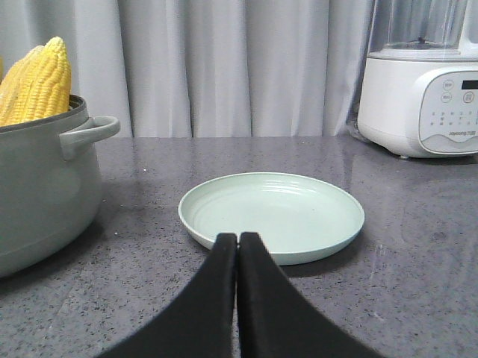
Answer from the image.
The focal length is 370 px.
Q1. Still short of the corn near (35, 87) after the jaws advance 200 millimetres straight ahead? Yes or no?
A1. yes

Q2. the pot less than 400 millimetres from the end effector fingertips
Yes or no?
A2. yes

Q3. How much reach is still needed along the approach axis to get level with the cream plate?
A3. 275 millimetres

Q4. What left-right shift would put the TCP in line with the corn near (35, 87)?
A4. left by 201 millimetres

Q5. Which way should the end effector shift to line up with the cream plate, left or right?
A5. right

